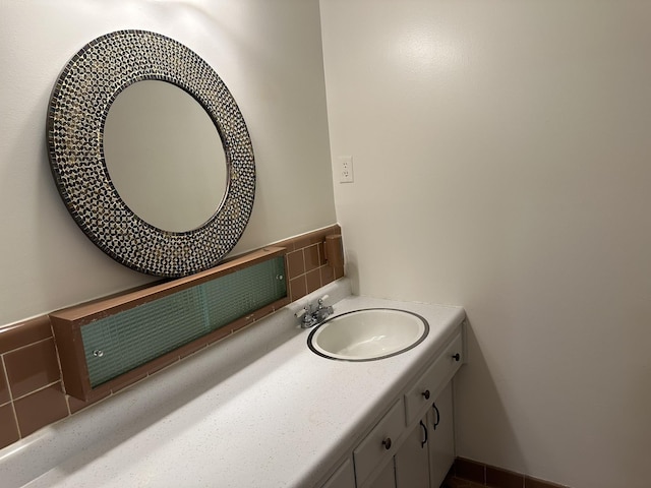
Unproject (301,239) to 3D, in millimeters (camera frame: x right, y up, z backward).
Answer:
(-95, 18, -1713)

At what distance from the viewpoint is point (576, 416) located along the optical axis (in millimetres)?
1562

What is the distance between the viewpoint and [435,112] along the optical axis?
1626mm

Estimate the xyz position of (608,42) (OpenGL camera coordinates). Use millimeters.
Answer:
(869, 620, -1318)

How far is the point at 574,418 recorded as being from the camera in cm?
157

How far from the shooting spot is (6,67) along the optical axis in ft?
2.93

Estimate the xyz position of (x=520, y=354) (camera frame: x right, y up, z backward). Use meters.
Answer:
(0.74, -0.42, -1.63)

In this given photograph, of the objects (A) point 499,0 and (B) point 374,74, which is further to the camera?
(B) point 374,74

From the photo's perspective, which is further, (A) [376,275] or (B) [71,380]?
(A) [376,275]

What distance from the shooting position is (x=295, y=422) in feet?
3.46

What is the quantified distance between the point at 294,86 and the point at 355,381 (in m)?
1.14

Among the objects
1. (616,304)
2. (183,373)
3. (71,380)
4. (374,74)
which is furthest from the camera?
(374,74)

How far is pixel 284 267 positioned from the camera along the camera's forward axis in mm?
1546

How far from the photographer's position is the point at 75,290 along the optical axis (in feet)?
3.37

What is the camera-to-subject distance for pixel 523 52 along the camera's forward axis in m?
1.45

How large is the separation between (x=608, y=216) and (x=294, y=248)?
1.08 metres

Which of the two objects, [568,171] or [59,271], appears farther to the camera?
[568,171]

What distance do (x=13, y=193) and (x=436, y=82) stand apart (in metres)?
1.37

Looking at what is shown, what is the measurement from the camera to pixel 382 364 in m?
1.31

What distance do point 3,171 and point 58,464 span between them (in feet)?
2.11

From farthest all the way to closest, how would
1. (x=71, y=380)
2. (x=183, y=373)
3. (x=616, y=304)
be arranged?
1. (x=616, y=304)
2. (x=183, y=373)
3. (x=71, y=380)

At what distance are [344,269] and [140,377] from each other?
1.06 m

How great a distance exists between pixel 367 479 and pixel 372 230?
3.31 feet
